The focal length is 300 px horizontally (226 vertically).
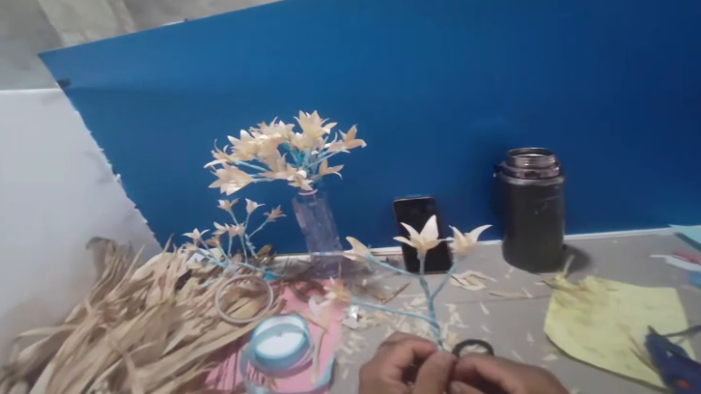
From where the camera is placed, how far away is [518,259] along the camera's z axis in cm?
53.7

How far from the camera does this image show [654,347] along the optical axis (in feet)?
1.27

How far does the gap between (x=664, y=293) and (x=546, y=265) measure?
128 mm

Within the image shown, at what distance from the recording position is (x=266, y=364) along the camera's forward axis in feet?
1.40

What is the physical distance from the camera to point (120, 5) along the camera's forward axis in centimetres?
164.8

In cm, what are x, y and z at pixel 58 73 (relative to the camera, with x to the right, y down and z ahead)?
(-48.1, -26.7, 43.2)

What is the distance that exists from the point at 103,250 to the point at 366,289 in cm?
44.6

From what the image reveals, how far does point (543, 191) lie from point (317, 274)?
1.347 ft

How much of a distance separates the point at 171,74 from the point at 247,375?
1.857 feet

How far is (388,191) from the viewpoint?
21.72 inches

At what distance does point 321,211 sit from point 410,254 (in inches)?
7.11

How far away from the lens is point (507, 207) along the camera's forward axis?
502 millimetres

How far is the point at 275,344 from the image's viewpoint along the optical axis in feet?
1.44

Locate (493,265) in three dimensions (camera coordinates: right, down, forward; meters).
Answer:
(0.236, 0.146, 0.560)

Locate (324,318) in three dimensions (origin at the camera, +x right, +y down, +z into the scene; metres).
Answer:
(-0.040, 0.230, 0.490)

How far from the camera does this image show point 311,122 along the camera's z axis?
38.5 centimetres

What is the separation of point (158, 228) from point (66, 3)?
244.4 cm

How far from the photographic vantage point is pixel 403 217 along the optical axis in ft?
2.67
